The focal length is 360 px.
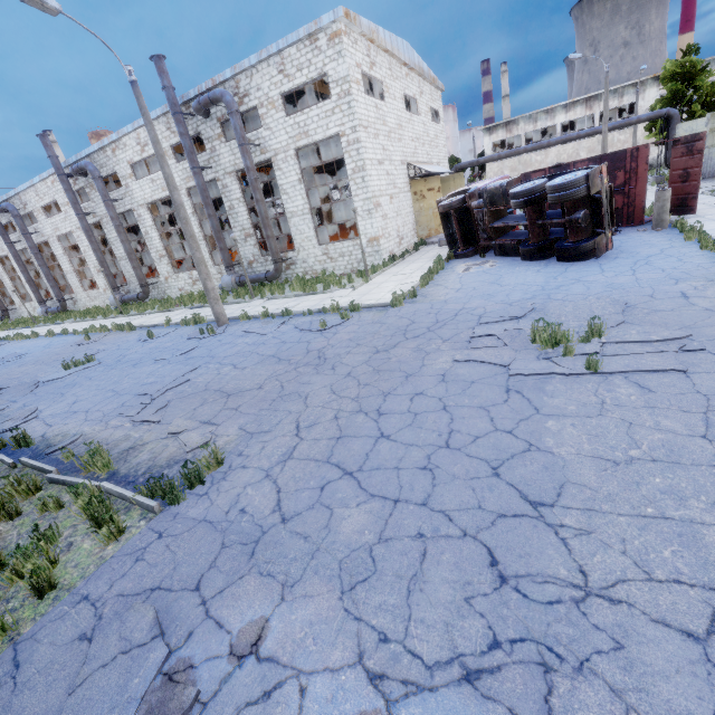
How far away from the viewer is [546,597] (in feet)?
9.30

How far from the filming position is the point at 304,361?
8.93 meters

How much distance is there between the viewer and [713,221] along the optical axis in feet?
43.4

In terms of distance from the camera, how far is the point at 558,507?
140 inches

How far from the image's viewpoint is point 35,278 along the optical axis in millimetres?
38500

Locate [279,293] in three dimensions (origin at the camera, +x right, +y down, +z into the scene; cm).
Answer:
(-414, -343, 1908)

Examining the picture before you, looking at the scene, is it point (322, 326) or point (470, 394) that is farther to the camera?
point (322, 326)

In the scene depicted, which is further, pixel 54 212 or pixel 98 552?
pixel 54 212

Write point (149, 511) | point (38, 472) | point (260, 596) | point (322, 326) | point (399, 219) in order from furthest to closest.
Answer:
point (399, 219), point (322, 326), point (38, 472), point (149, 511), point (260, 596)

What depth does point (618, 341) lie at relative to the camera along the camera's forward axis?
6.30 meters

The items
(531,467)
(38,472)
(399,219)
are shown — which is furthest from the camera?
(399,219)

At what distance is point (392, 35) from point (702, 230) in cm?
1941

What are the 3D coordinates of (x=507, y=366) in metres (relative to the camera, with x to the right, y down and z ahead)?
(2.70, 0.17, 6.43)

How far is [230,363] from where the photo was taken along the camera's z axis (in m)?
10.0

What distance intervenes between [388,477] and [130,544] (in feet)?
10.7

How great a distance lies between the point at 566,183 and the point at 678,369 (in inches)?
325

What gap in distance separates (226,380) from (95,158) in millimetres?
27657

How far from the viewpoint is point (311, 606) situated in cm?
318

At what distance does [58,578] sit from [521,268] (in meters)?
14.1

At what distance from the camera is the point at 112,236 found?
2883 centimetres

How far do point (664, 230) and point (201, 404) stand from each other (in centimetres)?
1719

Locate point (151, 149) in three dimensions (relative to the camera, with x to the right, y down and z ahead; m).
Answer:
(-13.50, -13.65, 23.42)

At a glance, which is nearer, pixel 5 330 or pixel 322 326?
pixel 322 326
